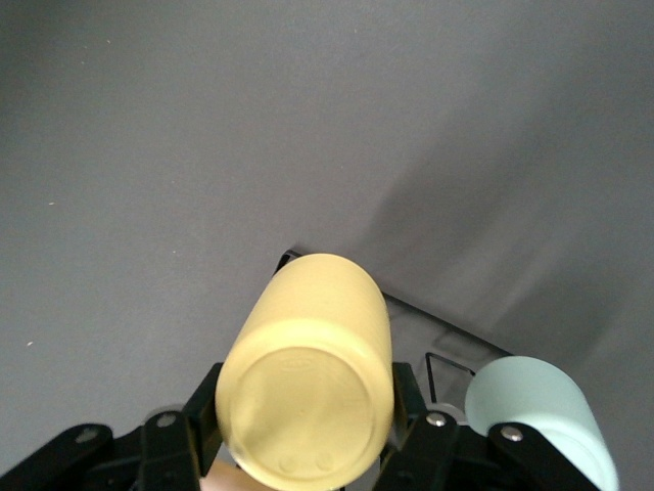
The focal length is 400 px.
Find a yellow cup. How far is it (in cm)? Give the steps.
Location: (305, 386)
Endpoints: (221, 372), (390, 372)
Span in pixels = 390 - 221 = 169 px
Physical span ≈ 5.5 cm
Distance from the camera = focal length * physical span / span in pixels = 400 * 5.5 / 169 = 13.0 cm
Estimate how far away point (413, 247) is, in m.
0.326
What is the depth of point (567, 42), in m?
0.296
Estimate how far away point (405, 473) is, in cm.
8.5
